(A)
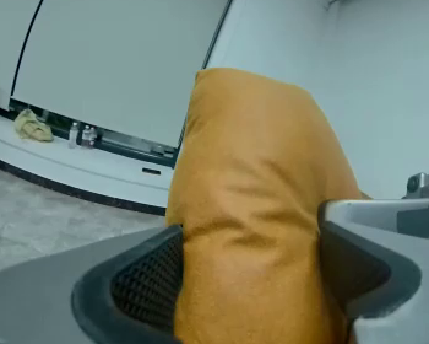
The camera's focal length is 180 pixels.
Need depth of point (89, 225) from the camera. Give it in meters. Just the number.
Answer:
1.3
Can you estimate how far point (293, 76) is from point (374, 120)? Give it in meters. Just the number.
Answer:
0.9
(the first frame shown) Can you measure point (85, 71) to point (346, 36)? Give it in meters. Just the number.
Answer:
2.4
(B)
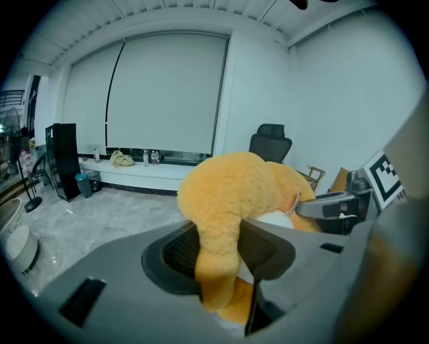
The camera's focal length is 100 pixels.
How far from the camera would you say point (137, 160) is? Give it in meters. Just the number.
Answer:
1.3
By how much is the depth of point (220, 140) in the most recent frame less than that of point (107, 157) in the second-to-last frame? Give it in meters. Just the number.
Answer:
0.4
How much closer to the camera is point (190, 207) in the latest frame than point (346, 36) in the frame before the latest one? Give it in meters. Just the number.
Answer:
1.0
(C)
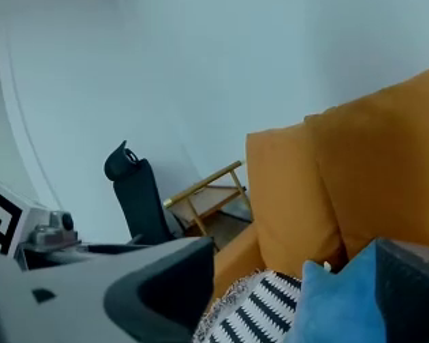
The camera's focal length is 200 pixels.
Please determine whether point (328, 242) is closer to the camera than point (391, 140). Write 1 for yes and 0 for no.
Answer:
0
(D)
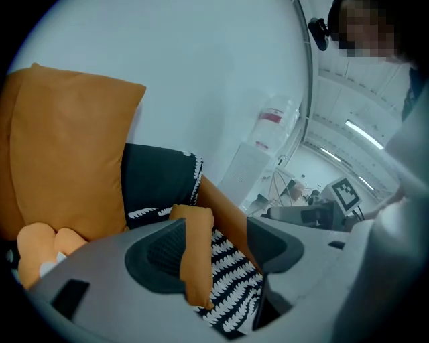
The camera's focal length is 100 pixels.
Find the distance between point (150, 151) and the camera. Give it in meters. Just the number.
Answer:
0.4
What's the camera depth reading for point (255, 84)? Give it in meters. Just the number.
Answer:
0.5
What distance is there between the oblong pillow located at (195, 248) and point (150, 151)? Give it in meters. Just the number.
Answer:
0.4
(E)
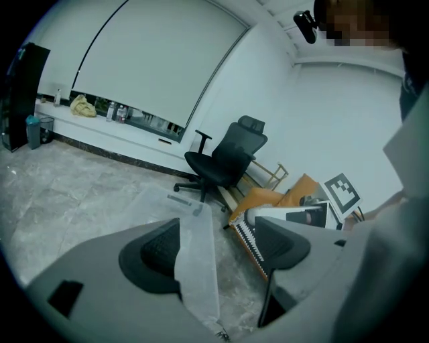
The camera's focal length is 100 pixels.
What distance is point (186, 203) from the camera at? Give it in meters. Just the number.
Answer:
0.6
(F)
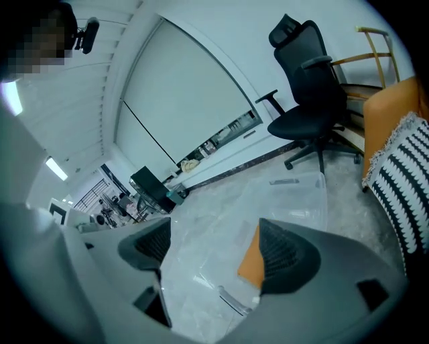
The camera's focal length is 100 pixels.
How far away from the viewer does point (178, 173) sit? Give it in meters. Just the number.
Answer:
2.2
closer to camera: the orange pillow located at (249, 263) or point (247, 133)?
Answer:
orange pillow located at (249, 263)
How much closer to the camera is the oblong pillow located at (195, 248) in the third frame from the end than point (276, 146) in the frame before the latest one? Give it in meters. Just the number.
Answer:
1.0
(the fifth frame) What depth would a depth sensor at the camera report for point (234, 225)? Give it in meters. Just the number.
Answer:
0.7
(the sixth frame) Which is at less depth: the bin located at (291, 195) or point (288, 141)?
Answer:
bin located at (291, 195)
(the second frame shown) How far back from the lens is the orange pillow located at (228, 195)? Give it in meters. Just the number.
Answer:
0.1
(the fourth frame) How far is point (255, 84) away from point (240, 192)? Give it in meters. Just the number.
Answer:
0.8
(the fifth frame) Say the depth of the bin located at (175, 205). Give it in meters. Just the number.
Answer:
0.6
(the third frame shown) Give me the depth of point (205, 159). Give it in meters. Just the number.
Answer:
1.3
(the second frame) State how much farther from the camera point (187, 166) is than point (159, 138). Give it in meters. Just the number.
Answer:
0.3
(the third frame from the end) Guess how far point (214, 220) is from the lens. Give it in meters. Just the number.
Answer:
0.5
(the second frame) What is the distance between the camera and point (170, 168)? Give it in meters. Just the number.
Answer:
1.3
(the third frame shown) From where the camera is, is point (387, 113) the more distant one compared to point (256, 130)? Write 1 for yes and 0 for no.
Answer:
0
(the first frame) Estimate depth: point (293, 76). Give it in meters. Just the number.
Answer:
1.5
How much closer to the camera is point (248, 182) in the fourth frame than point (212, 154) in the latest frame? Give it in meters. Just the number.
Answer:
0.8
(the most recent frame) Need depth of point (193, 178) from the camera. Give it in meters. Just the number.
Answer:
1.8
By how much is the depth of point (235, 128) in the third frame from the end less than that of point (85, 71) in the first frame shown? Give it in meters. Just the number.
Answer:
0.6
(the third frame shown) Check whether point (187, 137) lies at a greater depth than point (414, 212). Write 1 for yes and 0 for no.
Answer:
1
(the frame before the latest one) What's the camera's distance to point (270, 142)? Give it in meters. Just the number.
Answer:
1.4
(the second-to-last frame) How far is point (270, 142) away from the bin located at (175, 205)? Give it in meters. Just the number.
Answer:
1.4
